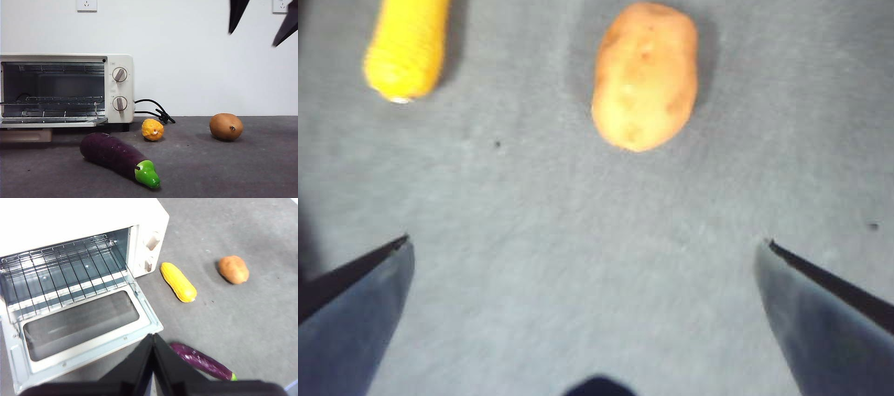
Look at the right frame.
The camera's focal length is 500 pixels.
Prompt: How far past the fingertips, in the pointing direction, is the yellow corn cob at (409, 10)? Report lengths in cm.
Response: 23 cm more.

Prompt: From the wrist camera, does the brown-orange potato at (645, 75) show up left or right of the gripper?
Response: Should be right.

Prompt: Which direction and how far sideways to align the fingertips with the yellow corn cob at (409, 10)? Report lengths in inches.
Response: Something like 5 in left.

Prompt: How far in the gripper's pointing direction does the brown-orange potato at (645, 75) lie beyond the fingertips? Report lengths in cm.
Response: 17 cm.

